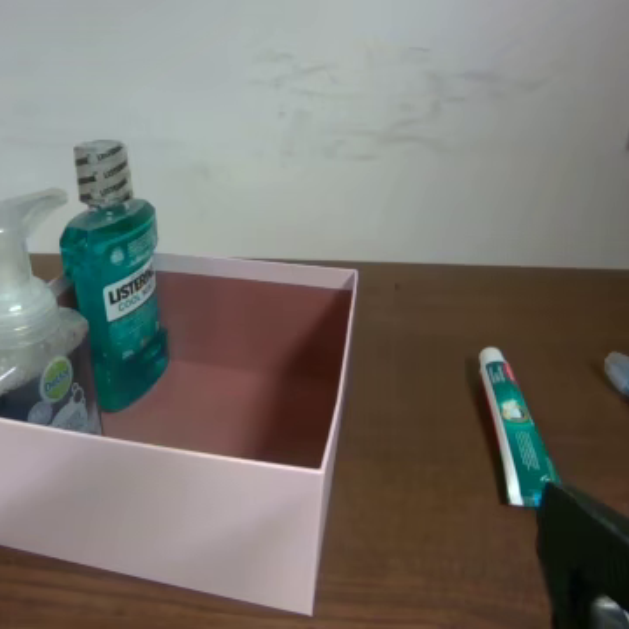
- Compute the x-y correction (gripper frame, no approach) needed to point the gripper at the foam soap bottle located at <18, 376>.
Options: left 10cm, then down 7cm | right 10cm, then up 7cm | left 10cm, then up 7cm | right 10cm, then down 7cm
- left 10cm, then down 7cm
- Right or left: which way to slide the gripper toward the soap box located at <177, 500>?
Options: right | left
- left
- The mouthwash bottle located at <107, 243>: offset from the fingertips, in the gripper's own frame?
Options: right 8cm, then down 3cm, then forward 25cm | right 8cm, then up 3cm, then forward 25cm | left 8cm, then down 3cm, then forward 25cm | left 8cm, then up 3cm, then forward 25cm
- left 8cm, then down 3cm, then forward 25cm
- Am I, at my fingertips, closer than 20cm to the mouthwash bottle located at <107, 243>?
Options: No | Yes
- No
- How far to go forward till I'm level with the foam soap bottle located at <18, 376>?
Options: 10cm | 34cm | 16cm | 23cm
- 16cm
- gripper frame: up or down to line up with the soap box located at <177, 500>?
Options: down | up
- down
